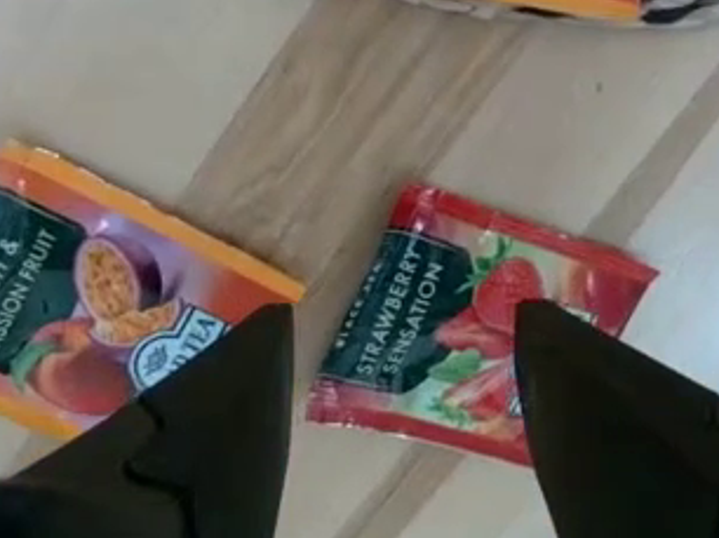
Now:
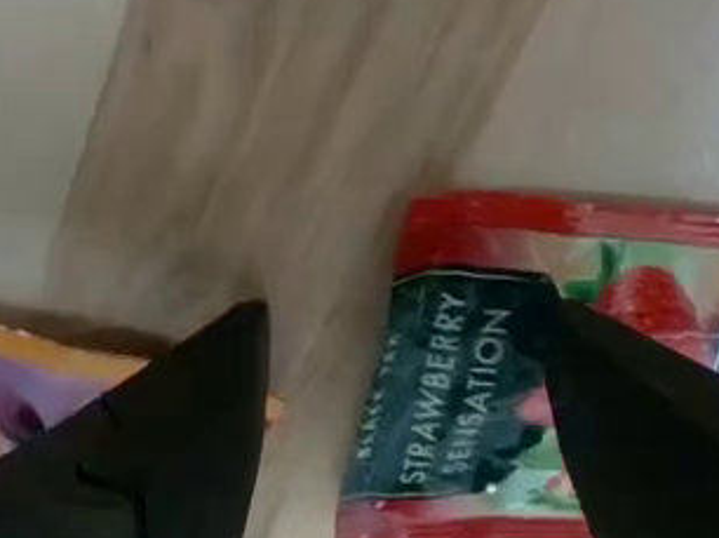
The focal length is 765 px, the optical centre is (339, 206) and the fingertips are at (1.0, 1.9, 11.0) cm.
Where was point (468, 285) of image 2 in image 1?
[422, 245]
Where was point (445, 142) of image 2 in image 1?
[425, 157]
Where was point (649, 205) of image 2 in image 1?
[528, 221]
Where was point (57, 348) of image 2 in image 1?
[183, 229]
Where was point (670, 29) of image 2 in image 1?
[548, 124]
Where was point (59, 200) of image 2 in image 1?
[209, 146]
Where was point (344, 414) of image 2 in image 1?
[334, 314]
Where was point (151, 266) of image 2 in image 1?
[248, 195]
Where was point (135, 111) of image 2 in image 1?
[266, 104]
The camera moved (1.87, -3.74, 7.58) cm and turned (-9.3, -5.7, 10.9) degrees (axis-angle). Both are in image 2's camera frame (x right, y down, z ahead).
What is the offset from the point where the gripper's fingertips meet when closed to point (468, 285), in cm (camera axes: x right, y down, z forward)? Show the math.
Same point in image 1: (422, 245)
Lens distortion: small
Without the rotation = (422, 245) rotated by (9.3, 5.7, -10.9) degrees = (495, 97)
Disparity in y = 97 − 285 = -188 px
Pixels from centre = 97 − 206 = -109 px
Depth = (focal length × move down − pixels from centre × move ahead) ÷ disparity = (765 × (-3.74) − (-109) × 7.58) ÷ (-188) = (-2861.1 − (-826.22)) ÷ (-188) = -2034.88 ÷ (-188) = 10.8 cm
Right of the camera = (x − centre x) × depth ÷ focal length = (468 − 339) × 10.8 ÷ 765 = 1.8 cm
Down from the camera = (y − centre y) × depth ÷ focal length = (285 − 206) × 10.8 ÷ 765 = 1.1 cm
From the fingertips = (right, down, depth) − fingertips = (1.8, 1.1, 10.8) − (1.0, 1.9, 11.0) = (0.8, -0.8, -0.2) cm
Between the fingers? yes
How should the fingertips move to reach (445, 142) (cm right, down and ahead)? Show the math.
Same point in image 1: (425, 157)
Lens distortion: small
Without the rotation = (425, 157) rotated by (9.3, 5.7, -10.9) degrees = (483, 5)
Disparity in y = 5 − 142 = -137 px
Pixels from centre = 5 − 206 = -201 px
Depth = (focal length × move down − pixels from centre × move ahead) ÷ disparity = (765 × (-3.74) − (-201) × 7.58) ÷ (-137) = (-2861.1 − (-1523.58)) ÷ (-137) = -1337.52 ÷ (-137) = 9.8 cm
Right of the camera = (x − centre x) × depth ÷ focal length = (445 − 339) × 9.8 ÷ 765 = 1.4 cm
Down from the camera = (y − centre y) × depth ÷ focal length = (142 − 206) × 9.8 ÷ 765 = -0.8 cm
From the fingertips = (right, down, depth) − fingertips = (1.4, -0.8, 9.8) − (1.0, 1.9, 11.0) = (0.4, -2.7, -1.2) cm
Between the fingers? no
